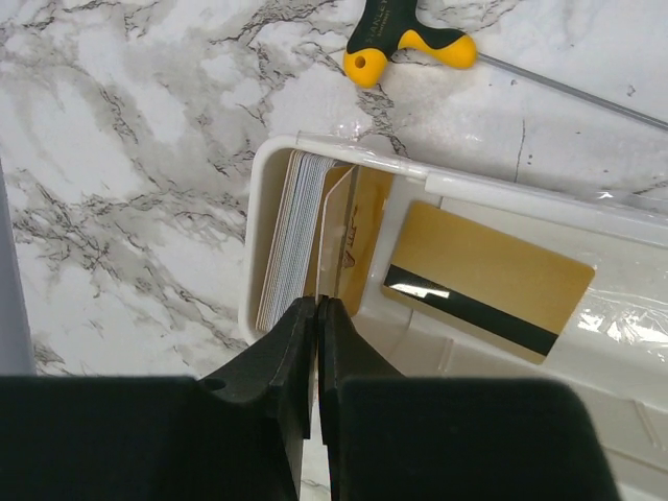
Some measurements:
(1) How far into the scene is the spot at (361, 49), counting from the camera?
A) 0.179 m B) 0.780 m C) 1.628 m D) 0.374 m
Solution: A
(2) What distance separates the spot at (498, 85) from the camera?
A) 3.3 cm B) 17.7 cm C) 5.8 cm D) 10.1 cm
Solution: B
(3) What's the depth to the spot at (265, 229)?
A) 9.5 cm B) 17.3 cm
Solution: B
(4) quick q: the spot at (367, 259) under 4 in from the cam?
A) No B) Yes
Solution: A
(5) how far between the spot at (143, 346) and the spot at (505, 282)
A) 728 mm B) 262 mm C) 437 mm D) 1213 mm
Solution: B
